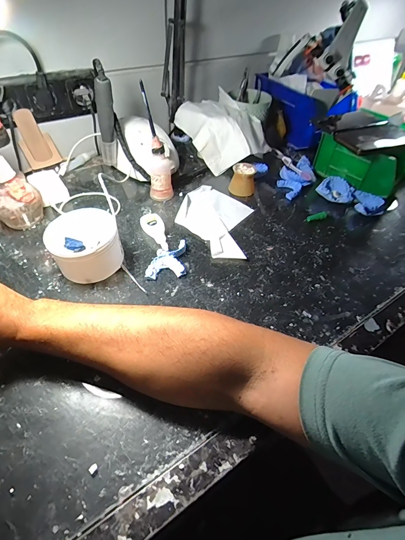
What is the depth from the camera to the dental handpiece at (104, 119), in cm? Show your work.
Edges: (100, 60), (110, 166)
True span across the line of sight: about 18.9 cm
Apparent span = sqrt((110 - 100)^2 + (166 - 60)^2) = 106 px
Focal length: about 300 px
Distance = focal length * true span / apparent span = 300 * 18.9 / 106 = 53.5 cm
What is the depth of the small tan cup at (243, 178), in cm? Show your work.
Edges: (242, 162), (242, 197)
True span across the line of sight: about 6.9 cm
Apparent span = 197 - 162 = 35 px
Distance = focal length * true span / apparent span = 300 * 6.9 / 35 = 59.1 cm
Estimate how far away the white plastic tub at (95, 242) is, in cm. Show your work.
Edges: (44, 245), (121, 245)
True span across the line of sight: about 11.0 cm
Apparent span = 121 - 44 = 77 px
Distance = focal length * true span / apparent span = 300 * 11.0 / 77 = 42.9 cm
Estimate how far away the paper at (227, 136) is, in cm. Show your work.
Edges: (187, 101), (234, 164)
True span across the line of sight: about 17.2 cm
Apparent span = sqrt((234 - 187)^2 + (164 - 101)^2) = 79 px
Distance = focal length * true span / apparent span = 300 * 17.2 / 79 = 65.3 cm
